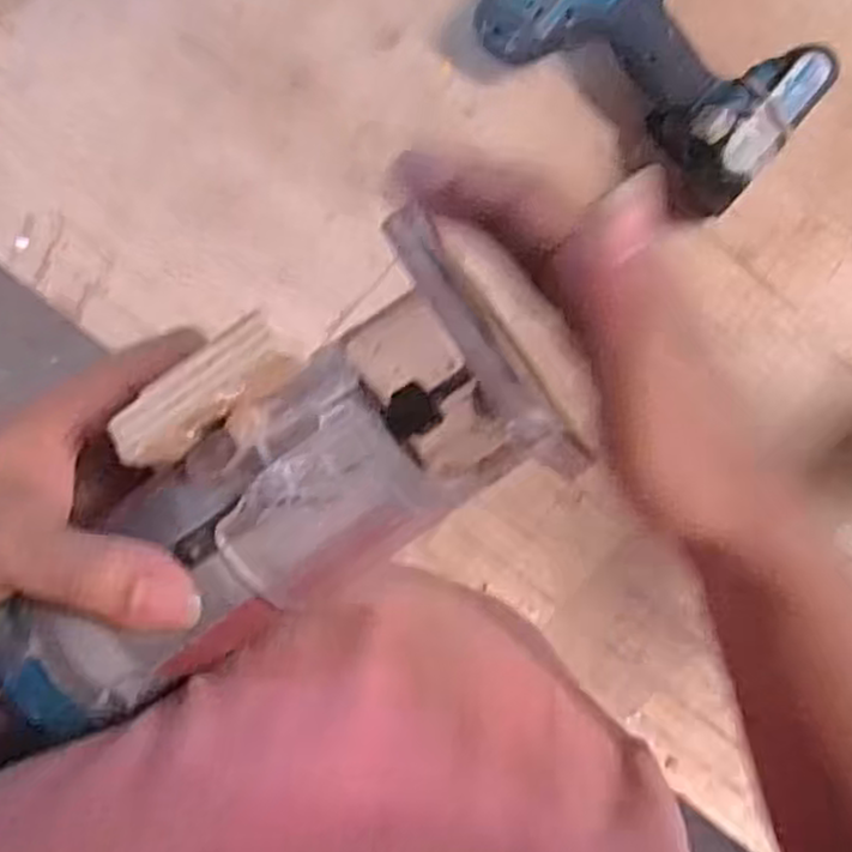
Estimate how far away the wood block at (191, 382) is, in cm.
27.6
